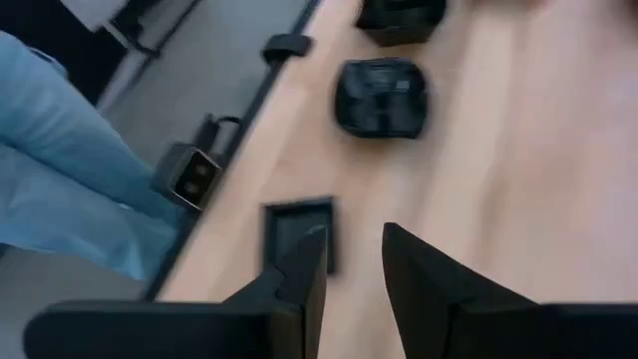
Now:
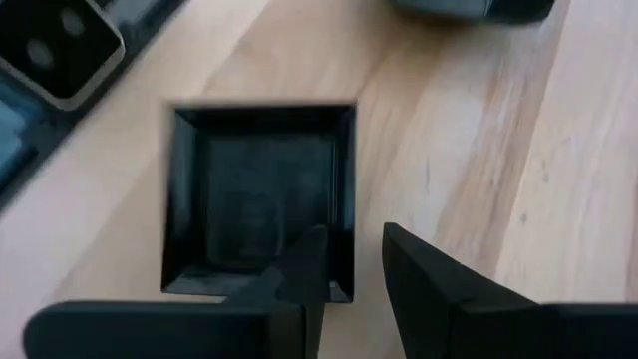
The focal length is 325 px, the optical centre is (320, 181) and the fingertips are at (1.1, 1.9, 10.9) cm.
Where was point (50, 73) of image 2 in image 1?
[193, 194]
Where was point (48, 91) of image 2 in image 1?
[192, 203]
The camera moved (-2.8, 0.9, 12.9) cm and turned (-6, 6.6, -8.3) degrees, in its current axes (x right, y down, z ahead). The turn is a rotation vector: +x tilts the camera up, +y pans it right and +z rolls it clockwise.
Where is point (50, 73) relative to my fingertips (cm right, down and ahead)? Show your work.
Same point in image 1: (193, 194)
Lens distortion: small
With the camera's turn undone = (193, 194) rotated by (6, -6.6, 8.3) degrees = (149, 137)
Disparity in x = 149 - 50 = 99 px
Pixels from centre = 149 - 320 = -171 px
Depth = (focal length × move right - pixels from centre × move ahead) / disparity = (325 × (-2.8) - (-171) × 12.9) / 99 = (-910 - (-2205.9)) / 99 = 1295.9 / 99 = 13.1 cm
Right of the camera = (x - centre x) × depth / focal length = (50 - 320) × 13.1 / 325 = -10.9 cm
Down from the camera = (y - centre y) × depth / focal length = (73 - 181) × 13.1 / 325 = -4.4 cm
From the fingertips = (right, down, depth) - fingertips = (-10.9, -4.4, 13.1) - (1.1, 1.9, 10.9) = (-12.0, -6.3, 2.2) cm
Would closing now pinch that exact spot? no
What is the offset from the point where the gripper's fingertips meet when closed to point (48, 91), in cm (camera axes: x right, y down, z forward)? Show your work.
Same point in image 1: (192, 203)
Lens distortion: small
With the camera's turn undone = (192, 203) rotated by (6, -6.6, 8.3) degrees = (147, 147)
Disparity in x = 147 - 48 = 99 px
Pixels from centre = 147 - 320 = -173 px
Depth = (focal length × move right - pixels from centre × move ahead) / disparity = (325 × (-2.8) - (-173) × 12.9) / 99 = (-910 - (-2231.7)) / 99 = 1321.7 / 99 = 13.4 cm
Right of the camera ≈ -11.4 cm
Down from the camera ≈ -3.8 cm
From the fingertips = (right, down, depth) - fingertips = (-11.4, -3.8, 13.4) - (1.1, 1.9, 10.9) = (-12.5, -5.7, 2.5) cm
Would closing now pinch that exact spot? no
